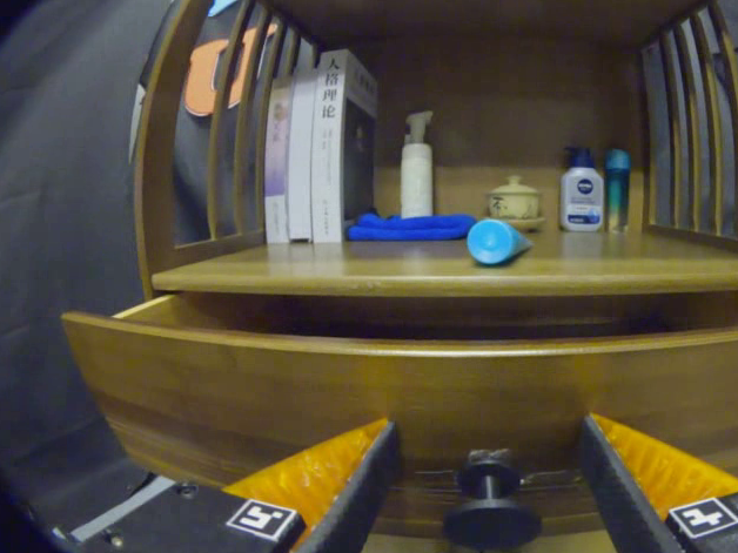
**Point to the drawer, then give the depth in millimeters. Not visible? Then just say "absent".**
(481, 399), 129 mm

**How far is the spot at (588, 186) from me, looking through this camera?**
approximately 434 mm

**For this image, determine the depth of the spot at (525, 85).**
approximately 457 mm

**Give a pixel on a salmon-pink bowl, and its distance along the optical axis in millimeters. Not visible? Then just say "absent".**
absent

